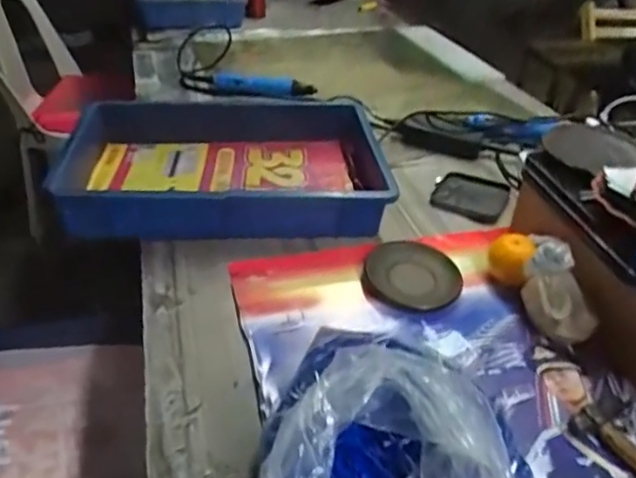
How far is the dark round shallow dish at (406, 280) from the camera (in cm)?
65.0
